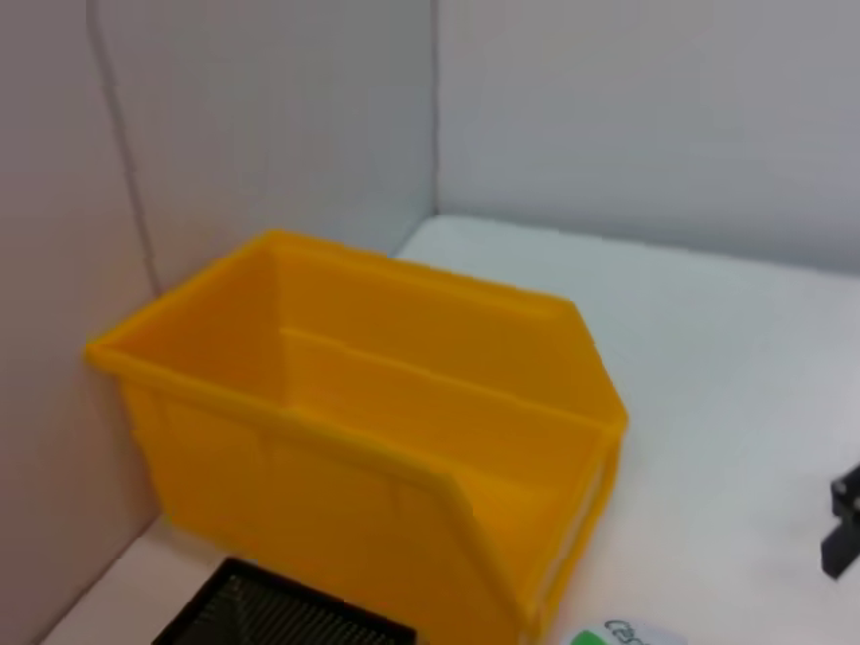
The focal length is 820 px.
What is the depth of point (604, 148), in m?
0.698
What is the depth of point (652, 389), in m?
0.528
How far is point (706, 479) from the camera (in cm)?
46.0
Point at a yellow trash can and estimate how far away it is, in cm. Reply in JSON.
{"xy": [390, 430], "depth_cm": 48.1}
